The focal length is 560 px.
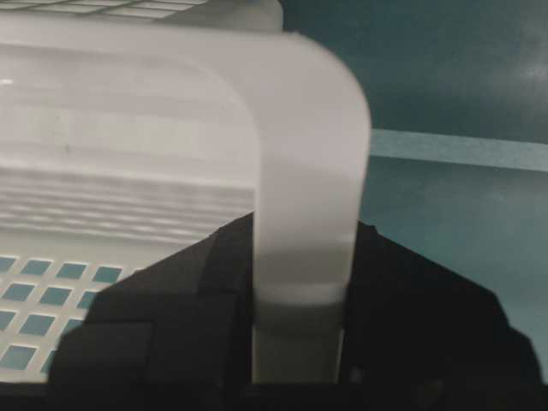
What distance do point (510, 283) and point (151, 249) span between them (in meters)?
0.16

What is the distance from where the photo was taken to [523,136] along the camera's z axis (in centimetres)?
21.0

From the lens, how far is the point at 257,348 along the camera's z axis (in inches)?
4.49

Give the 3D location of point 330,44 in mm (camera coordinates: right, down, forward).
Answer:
(22, -61, 202)

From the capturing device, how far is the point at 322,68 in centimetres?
9.1

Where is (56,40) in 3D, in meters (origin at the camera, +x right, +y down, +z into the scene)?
(-0.036, -0.029, 0.093)

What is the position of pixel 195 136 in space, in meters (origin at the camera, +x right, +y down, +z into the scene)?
(-0.029, -0.030, 0.218)

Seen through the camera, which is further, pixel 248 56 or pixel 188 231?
pixel 188 231

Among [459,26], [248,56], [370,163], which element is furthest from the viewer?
[370,163]

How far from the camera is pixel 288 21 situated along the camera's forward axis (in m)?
0.20

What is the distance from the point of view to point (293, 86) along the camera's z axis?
92mm

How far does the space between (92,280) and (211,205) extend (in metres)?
0.06

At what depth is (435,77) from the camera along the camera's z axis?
0.666ft

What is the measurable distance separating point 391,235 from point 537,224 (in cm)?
5.9

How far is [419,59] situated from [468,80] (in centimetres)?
2.0

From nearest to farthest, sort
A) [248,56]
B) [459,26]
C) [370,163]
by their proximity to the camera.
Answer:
[248,56], [459,26], [370,163]

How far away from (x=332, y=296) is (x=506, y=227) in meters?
0.15

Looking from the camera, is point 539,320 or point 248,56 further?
point 539,320

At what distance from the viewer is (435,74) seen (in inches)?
7.96

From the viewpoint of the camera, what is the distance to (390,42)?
198 mm

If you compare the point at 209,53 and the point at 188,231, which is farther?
the point at 188,231

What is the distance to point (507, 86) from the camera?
0.20 metres
